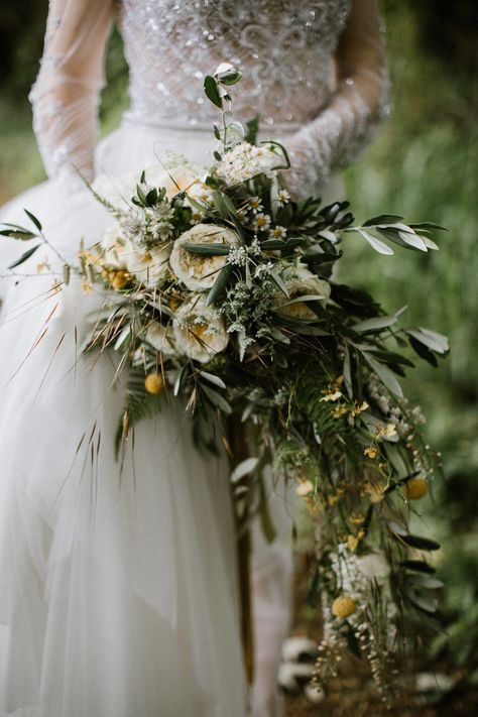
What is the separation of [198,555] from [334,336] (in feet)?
1.46

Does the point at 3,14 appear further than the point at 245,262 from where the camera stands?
Yes

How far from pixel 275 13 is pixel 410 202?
148cm

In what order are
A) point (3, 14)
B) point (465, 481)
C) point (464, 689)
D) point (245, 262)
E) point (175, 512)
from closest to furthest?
point (245, 262)
point (175, 512)
point (464, 689)
point (465, 481)
point (3, 14)

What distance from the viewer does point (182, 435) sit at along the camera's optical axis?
3.53 feet

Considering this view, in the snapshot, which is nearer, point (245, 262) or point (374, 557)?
point (245, 262)

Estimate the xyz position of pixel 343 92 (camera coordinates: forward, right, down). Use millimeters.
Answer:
(1241, 213, -543)

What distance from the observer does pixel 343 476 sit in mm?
1011

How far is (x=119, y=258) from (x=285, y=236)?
0.26m

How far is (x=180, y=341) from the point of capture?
908 millimetres

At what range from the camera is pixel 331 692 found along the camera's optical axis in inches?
63.1

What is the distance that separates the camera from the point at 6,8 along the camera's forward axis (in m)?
2.71

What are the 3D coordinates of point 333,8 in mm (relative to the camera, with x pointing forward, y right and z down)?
(1170, 181, -673)

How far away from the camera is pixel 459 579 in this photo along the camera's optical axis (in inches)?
70.2

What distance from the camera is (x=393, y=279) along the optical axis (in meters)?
2.48

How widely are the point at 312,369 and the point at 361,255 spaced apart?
1818 millimetres

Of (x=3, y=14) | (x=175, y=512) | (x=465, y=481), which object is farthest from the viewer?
(x=3, y=14)

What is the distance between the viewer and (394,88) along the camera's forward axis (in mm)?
2586

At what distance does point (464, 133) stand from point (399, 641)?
2230 mm

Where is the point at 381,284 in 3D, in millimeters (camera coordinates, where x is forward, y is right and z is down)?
(2492, 584, -301)

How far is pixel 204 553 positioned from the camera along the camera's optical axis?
3.59 feet

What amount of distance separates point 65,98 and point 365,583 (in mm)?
1019

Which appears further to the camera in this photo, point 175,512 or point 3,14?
point 3,14
